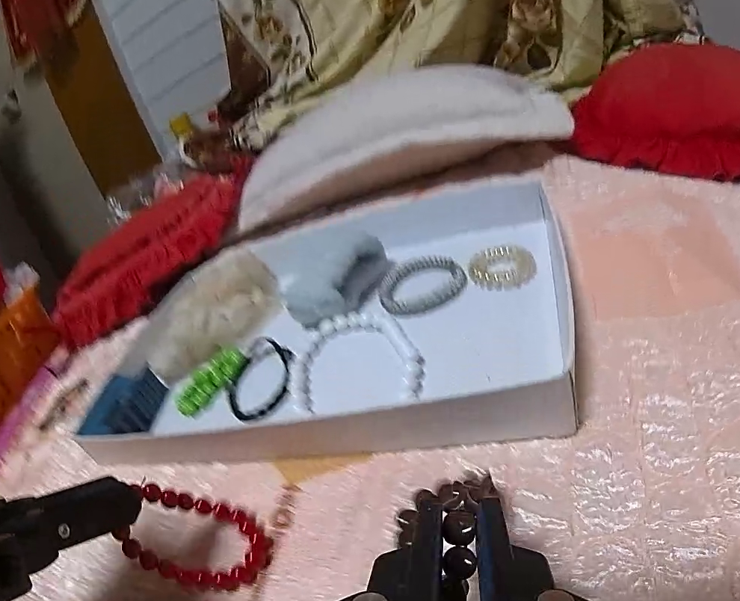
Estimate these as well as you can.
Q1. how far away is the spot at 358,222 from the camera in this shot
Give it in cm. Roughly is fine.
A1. I'd estimate 37 cm.

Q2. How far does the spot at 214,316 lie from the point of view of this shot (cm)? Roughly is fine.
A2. 34 cm or so.

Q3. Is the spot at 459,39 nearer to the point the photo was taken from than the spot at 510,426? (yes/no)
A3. no

